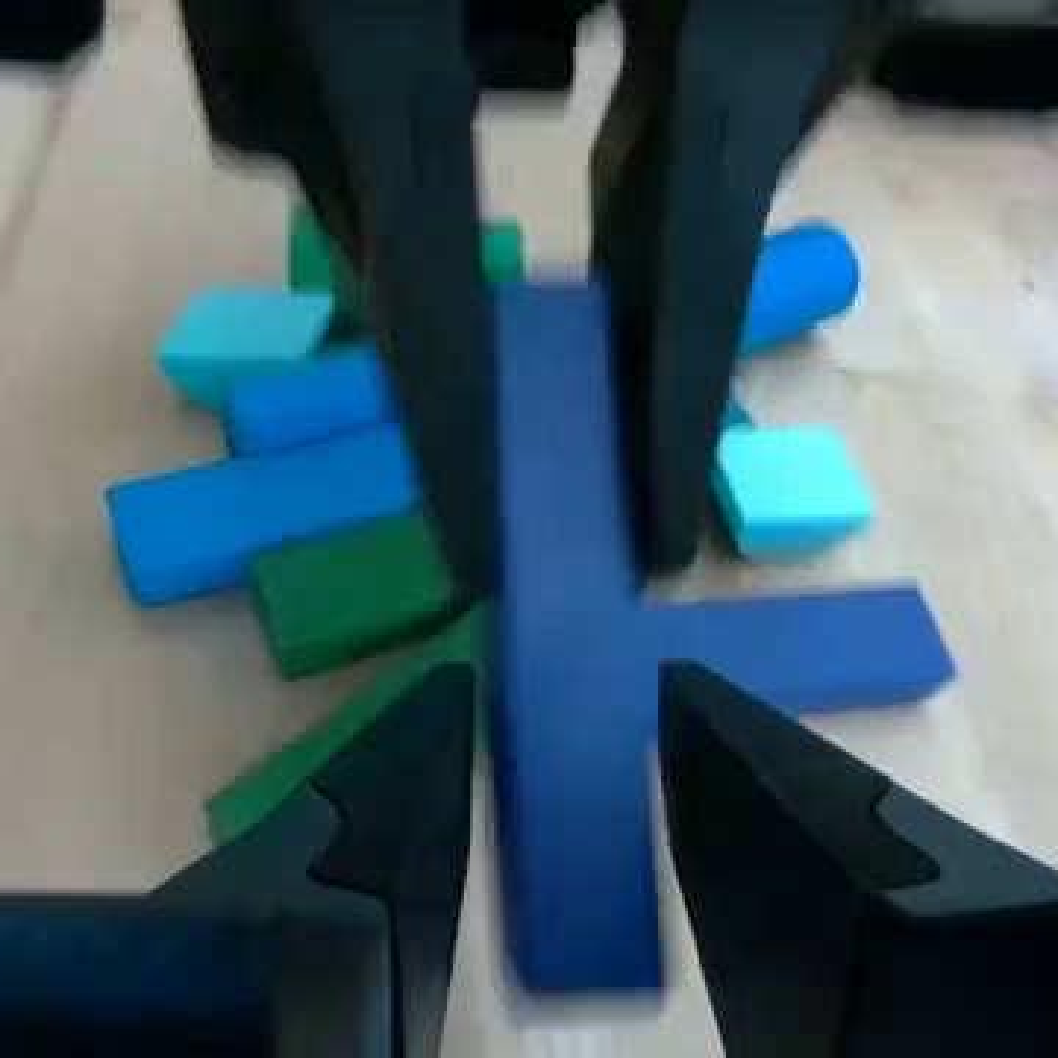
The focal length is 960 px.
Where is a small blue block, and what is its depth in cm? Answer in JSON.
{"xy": [245, 333], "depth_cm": 22.8}
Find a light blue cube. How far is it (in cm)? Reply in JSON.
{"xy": [794, 489], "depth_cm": 22.5}
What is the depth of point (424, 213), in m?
0.09
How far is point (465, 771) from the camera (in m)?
0.09
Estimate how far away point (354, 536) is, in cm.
20.3
